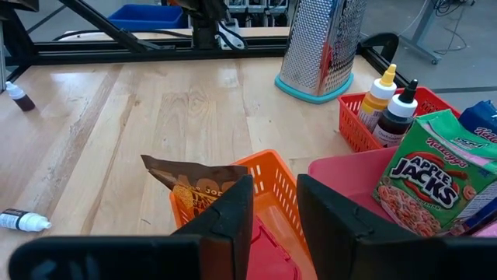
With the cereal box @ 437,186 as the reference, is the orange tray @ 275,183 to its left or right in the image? left
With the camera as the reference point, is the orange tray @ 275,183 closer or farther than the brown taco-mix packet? farther
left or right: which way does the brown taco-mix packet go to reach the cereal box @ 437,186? right
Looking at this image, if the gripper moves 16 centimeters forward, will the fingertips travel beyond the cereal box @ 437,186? yep
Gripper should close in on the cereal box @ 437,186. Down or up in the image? down
